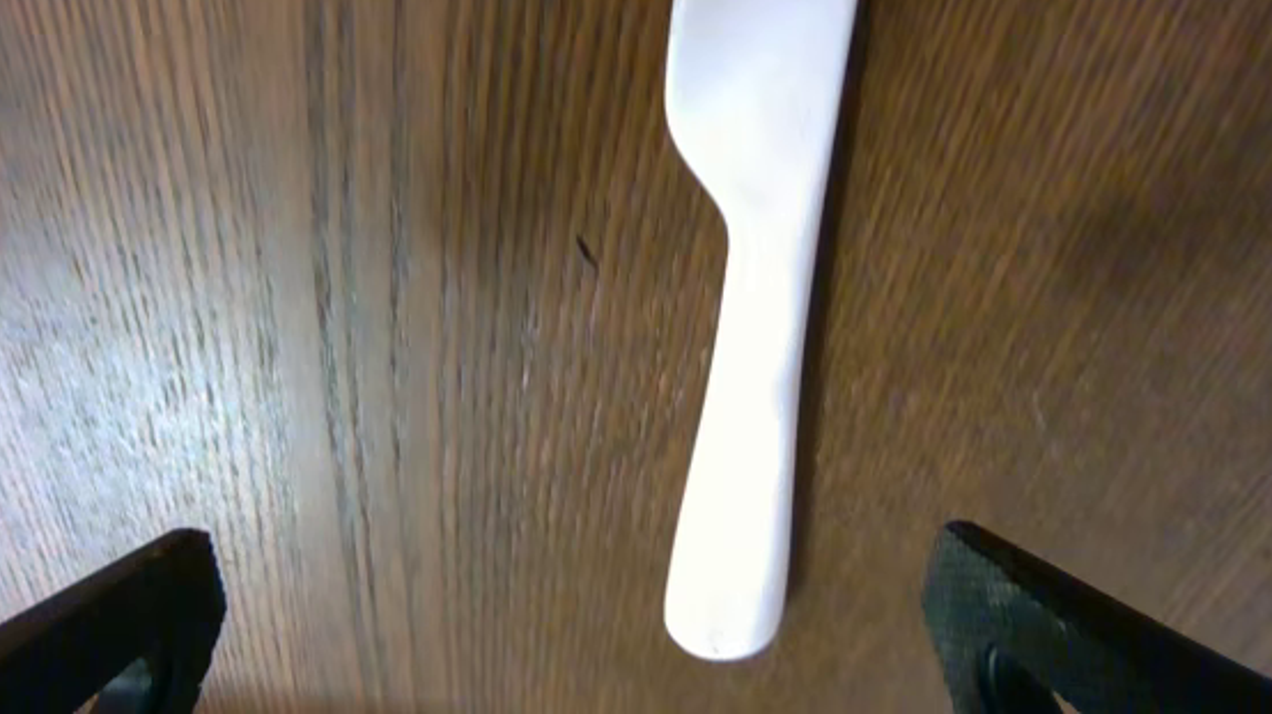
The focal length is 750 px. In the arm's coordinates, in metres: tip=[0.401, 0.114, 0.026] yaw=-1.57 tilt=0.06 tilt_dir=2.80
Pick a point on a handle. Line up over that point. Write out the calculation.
Handle: pixel (731, 540)
Where the gripper would land: (578, 397)
Gap right in the image ≈ 0.028 m
Gap up in the image ≈ -0.029 m
Image right, in the arm's axes = (cos(yaw), sin(yaw)) = (cos(-1.57), sin(-1.57)) = (0.001, -1.000)
Image up, in the arm's axes = (-sin(yaw), cos(yaw)) = (1.000, 0.001)
Move = gap right × image right + gap up × image up = 0.028 × (0.001, -1.000) + (-0.029) × (1.000, 0.001) = (-0.029, -0.028) m
Goal = tip + move = (0.401, 0.114) + (-0.029, -0.028) = (0.372, 0.086) m
Length of the move = √((-0.029)² + (-0.028)²) = 0.040 m
Lined up already (within 0.02 m)? 0.040 ≥ 0.02, so no
